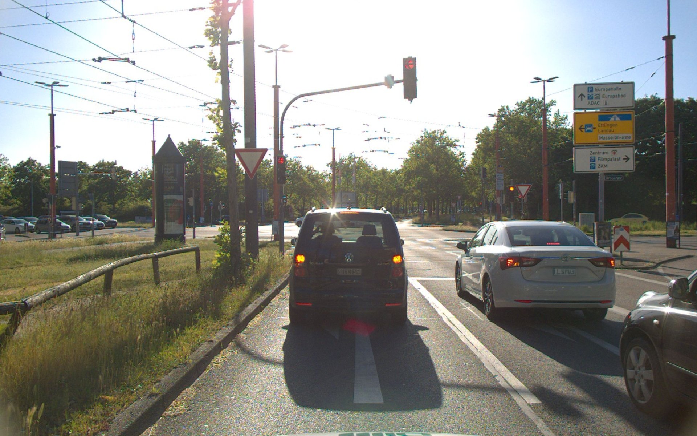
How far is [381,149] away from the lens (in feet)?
121

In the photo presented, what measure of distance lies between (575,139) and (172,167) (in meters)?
19.2

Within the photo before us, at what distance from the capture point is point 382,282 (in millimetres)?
7967

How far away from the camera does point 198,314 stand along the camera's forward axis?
807 cm

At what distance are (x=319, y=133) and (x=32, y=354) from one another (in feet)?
92.1

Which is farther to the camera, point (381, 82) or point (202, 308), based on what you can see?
point (381, 82)

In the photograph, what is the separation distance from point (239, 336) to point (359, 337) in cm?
153

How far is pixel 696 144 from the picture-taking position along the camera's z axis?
60265 mm

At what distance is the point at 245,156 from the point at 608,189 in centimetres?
6706

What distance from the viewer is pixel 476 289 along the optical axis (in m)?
10.3

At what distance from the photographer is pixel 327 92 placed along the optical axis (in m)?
17.7

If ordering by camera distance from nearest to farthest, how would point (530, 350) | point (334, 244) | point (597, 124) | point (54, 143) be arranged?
point (530, 350) < point (334, 244) < point (597, 124) < point (54, 143)

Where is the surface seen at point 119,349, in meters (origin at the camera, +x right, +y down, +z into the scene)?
(-2.33, 1.27, 5.81)

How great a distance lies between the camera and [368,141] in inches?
1205

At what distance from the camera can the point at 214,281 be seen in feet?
35.9

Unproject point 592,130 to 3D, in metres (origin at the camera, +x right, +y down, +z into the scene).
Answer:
(9.11, -3.06, 22.39)

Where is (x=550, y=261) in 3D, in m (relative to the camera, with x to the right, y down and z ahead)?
(2.73, 0.63, 8.18)

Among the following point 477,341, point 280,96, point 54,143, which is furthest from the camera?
point 54,143

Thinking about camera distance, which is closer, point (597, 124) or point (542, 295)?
point (542, 295)

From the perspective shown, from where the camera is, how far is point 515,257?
8.33m

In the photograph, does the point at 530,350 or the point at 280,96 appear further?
the point at 280,96

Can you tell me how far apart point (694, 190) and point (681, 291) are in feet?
243

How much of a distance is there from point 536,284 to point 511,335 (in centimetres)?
83
